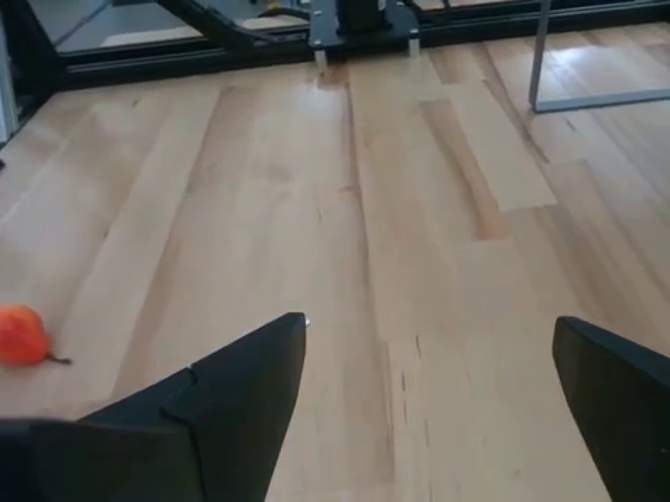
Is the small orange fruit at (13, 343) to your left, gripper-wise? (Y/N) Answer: Y
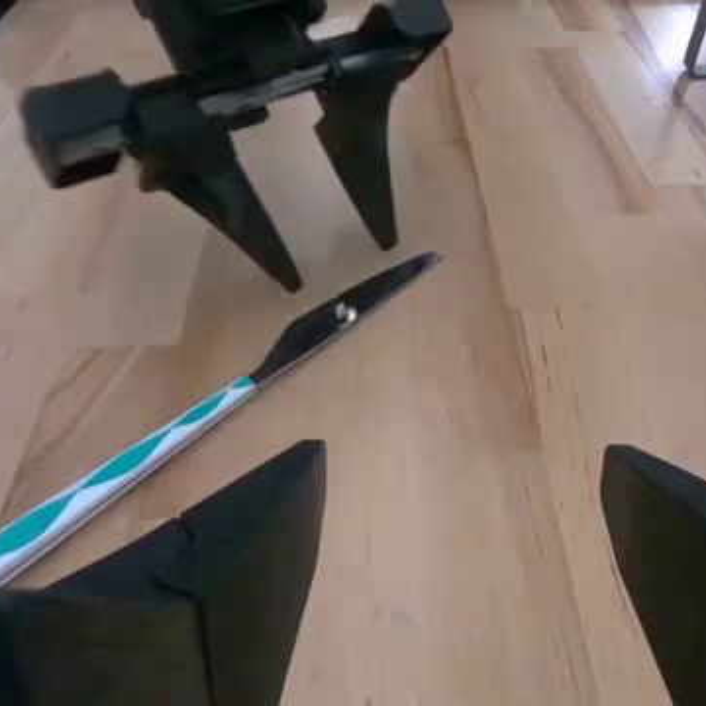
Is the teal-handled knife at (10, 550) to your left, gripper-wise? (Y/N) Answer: Y
